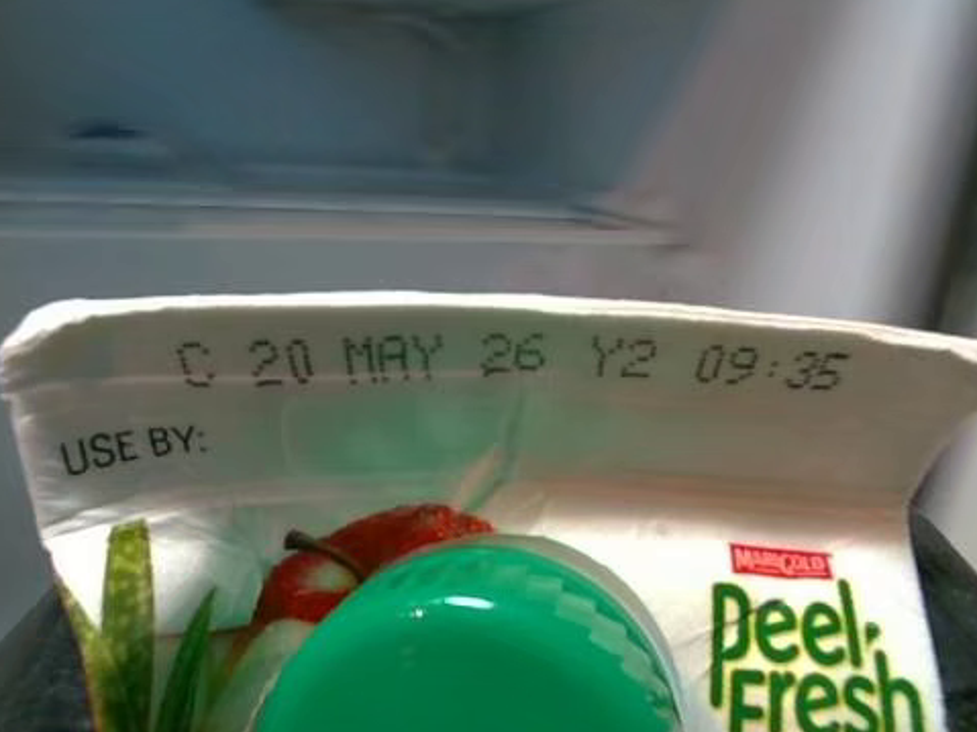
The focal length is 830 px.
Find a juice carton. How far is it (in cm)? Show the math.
Position in the image: (488, 594)
Endpoints: (62, 596), (918, 596)
Size in pixels = 918 − 62 = 856 px
Physical size ≈ 6.7 cm
Depth = focal length × physical size / size in pixels = 830 × 6.7 / 856 = 6.5 cm
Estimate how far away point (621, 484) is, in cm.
7.1
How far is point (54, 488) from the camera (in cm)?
6.3
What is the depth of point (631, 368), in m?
0.066
